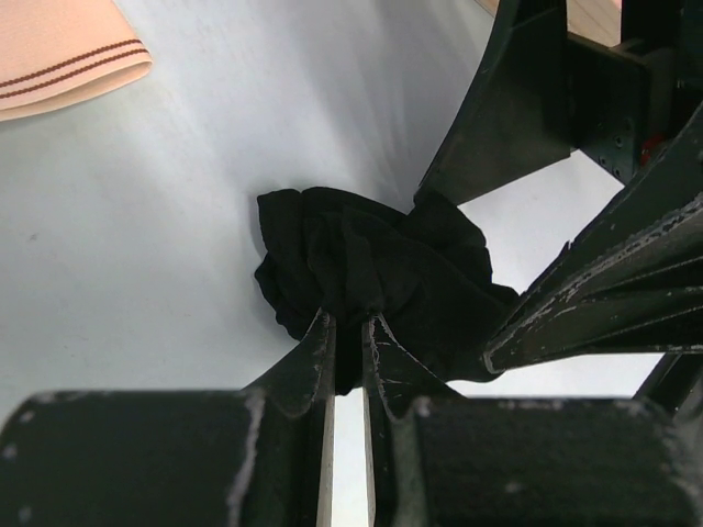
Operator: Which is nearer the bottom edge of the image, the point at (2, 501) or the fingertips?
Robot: the point at (2, 501)
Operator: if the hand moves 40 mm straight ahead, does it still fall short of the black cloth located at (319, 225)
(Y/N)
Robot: N
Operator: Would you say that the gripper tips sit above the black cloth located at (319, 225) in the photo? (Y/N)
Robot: N
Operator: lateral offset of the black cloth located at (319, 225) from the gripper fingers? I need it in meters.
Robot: left: 0.010 m
